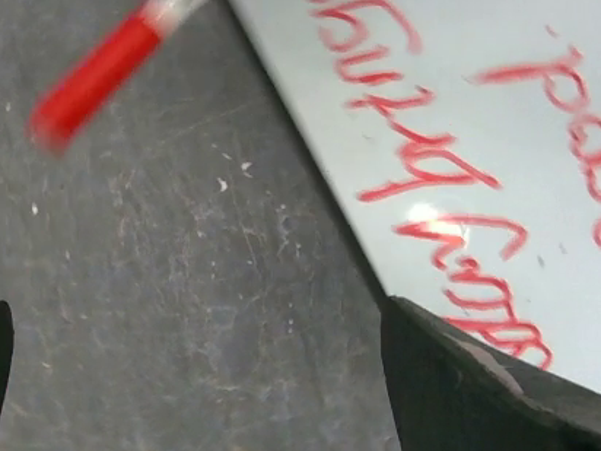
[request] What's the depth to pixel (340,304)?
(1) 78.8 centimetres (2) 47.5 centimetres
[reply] 2
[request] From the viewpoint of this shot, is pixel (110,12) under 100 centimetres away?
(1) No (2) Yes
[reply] 2
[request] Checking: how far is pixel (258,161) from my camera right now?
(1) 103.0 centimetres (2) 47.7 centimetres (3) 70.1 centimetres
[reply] 2
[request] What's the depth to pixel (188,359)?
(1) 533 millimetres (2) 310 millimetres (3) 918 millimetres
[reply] 1
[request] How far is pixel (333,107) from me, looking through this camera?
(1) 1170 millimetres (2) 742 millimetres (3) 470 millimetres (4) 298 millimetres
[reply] 4
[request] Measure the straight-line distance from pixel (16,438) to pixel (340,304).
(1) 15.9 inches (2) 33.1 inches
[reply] 1
